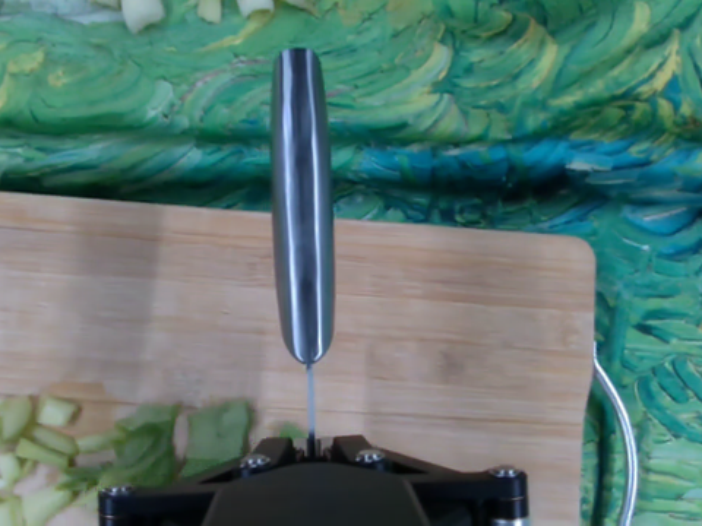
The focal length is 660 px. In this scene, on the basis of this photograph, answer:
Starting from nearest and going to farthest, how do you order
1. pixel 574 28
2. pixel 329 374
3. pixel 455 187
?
pixel 329 374
pixel 455 187
pixel 574 28

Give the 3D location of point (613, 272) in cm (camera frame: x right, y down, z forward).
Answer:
(13.9, 0.5, 35.8)

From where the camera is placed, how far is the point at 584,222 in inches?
14.16

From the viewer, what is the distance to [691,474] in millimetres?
346

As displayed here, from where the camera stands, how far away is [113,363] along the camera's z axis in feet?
1.043

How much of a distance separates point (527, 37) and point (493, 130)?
6.0cm

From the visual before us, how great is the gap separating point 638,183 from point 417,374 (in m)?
0.158

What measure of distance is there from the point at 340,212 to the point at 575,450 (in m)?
0.168

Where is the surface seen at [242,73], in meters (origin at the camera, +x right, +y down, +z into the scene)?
(-0.060, -0.105, 0.365)

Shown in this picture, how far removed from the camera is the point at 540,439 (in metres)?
0.330

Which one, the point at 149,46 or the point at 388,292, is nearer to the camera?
the point at 388,292

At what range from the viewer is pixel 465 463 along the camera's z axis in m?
0.323

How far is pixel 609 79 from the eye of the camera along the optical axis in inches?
14.84

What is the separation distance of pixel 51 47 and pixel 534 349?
11.95 inches

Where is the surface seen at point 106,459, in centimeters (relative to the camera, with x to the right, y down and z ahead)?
(-11.5, 9.3, 30.6)

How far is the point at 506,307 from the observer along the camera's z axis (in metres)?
0.339

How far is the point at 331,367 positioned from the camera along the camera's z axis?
326 millimetres

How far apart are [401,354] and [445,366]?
0.89 inches

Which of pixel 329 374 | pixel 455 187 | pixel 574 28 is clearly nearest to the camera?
pixel 329 374

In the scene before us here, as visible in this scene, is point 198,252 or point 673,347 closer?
point 198,252

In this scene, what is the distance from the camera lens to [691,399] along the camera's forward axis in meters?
0.351

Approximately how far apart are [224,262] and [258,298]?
0.083 ft

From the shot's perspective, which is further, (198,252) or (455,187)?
(455,187)
